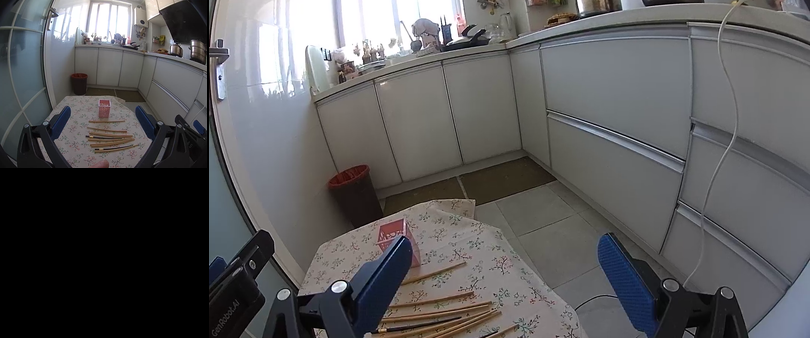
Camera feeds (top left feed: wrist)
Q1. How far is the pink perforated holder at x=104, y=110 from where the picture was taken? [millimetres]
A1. 487

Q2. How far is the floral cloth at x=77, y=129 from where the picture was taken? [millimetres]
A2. 395

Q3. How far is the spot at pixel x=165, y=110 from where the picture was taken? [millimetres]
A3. 654

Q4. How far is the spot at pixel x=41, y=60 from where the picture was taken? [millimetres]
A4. 371

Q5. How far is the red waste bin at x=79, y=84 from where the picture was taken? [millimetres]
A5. 1133

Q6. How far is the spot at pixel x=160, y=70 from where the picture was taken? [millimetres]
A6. 807

